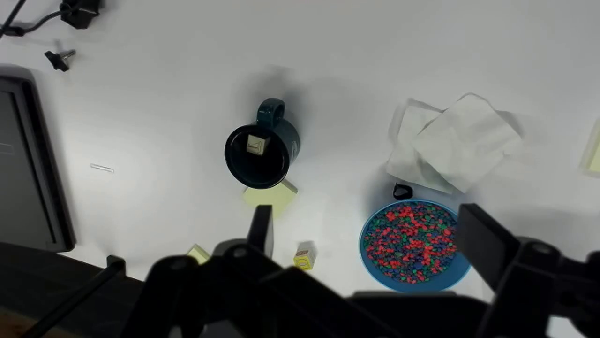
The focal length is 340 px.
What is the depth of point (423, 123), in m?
0.537
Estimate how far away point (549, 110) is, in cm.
48.9
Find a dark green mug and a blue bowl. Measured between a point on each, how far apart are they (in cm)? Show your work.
Dark green mug: at (263, 142), depth: about 51.6 cm
Blue bowl: at (442, 280), depth: about 57.1 cm
Gap across the image: about 36.8 cm
Depth gap = 57.1 - 51.6 = 5.5 cm
Total distance = sqrt(gap across the image^2 + depth gap^2) = sqrt(36.8^2 + 5.5^2) = 37.2 cm
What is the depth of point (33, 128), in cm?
69.5
